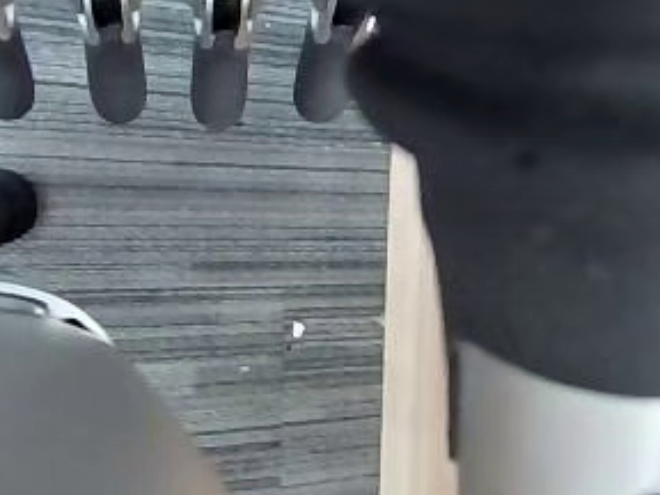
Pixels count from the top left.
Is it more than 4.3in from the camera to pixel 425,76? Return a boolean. false
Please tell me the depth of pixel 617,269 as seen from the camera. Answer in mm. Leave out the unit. 62
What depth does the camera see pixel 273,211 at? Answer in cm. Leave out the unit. 68.9
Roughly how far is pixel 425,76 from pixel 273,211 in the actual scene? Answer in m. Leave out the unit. 0.630
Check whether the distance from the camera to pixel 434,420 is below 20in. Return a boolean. false
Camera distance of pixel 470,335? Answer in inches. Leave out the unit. 2.9
